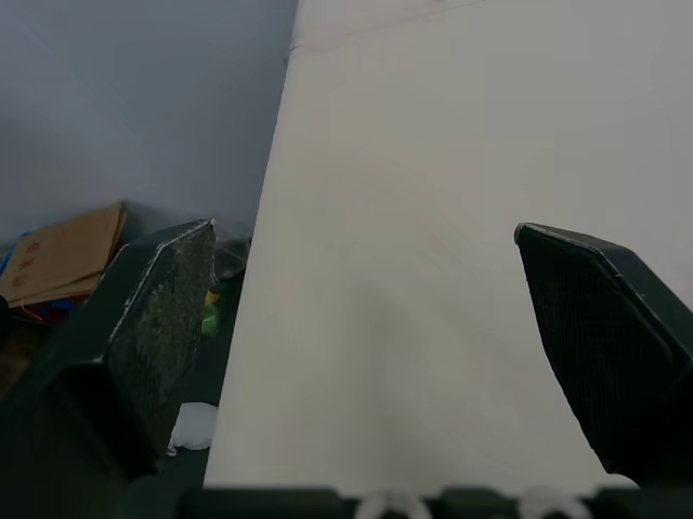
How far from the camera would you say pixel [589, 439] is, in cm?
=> about 7.3 cm
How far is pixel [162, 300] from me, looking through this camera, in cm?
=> about 6.9 cm
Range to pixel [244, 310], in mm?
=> about 218 mm
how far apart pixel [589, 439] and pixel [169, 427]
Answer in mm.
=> about 72 mm
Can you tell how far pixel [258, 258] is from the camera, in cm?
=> about 23.8 cm
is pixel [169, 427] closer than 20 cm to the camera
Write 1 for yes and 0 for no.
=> 1
